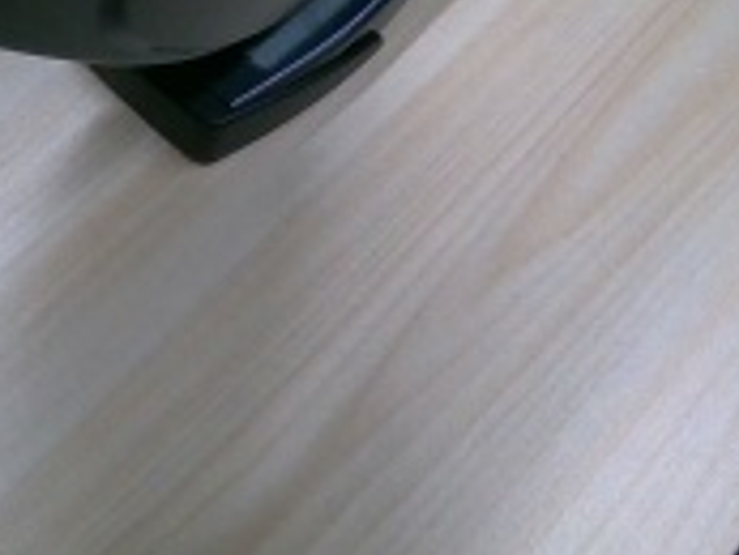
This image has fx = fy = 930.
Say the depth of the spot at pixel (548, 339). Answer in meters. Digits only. 0.193
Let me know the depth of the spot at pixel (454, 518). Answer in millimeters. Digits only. 176
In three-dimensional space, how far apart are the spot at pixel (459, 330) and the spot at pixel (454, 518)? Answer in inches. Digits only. 1.4
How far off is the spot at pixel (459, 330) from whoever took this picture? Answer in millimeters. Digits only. 189
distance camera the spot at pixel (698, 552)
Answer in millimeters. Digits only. 184
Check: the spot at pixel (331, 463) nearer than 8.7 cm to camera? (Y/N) N
